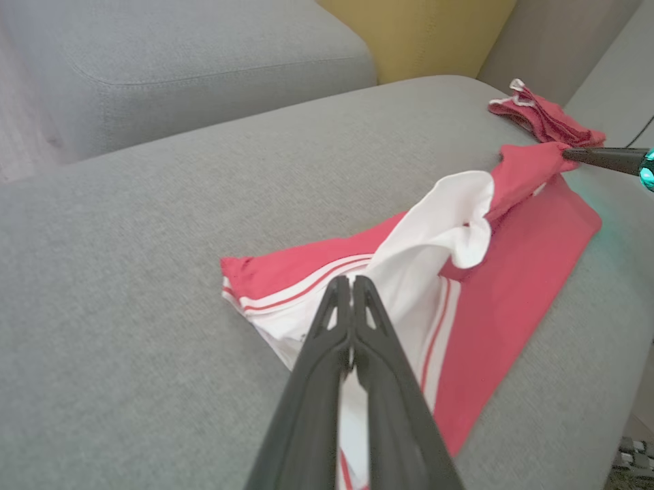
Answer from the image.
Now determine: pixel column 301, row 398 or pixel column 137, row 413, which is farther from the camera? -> pixel column 137, row 413
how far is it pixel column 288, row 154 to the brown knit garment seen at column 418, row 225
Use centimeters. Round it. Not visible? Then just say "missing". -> missing
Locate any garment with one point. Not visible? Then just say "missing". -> column 512, row 272
